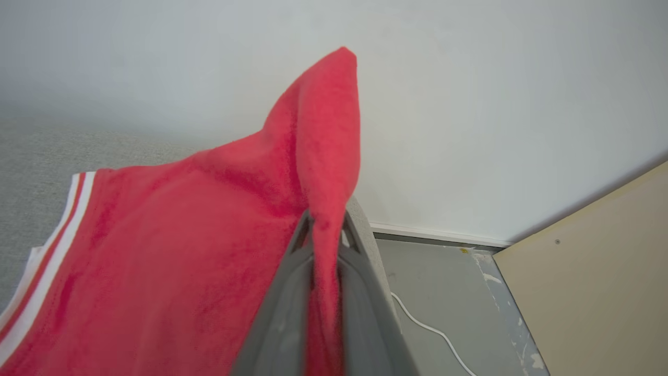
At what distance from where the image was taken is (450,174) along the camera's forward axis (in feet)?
1.65

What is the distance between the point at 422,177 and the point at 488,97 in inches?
6.64

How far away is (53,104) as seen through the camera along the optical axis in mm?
305

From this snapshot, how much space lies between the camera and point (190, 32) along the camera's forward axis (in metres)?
0.27

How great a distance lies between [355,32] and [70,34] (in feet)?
1.02

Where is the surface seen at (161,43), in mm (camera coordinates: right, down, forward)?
(-192, -181, 276)

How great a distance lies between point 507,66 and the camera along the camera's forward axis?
0.35 meters

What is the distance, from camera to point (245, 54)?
298 mm

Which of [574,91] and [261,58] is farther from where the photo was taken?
[574,91]

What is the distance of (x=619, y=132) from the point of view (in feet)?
1.59

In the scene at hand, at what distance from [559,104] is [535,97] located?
0.06m

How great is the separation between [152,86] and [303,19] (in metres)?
0.20

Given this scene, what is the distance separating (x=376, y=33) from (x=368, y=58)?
0.091 ft

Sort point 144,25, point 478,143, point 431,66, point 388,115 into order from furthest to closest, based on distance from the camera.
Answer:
point 478,143
point 388,115
point 431,66
point 144,25

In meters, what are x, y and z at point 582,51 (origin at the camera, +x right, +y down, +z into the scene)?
(0.356, -0.221, 0.348)

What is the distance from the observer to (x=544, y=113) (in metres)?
0.42

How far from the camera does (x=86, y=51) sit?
0.27m

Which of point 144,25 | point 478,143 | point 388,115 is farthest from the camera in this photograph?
point 478,143

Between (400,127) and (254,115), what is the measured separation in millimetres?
222

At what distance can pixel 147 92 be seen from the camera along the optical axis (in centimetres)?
31.3

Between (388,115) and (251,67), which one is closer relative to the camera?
(251,67)

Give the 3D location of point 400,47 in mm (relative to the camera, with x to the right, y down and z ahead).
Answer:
(81, -198, 315)

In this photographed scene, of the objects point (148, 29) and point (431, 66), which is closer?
point (148, 29)
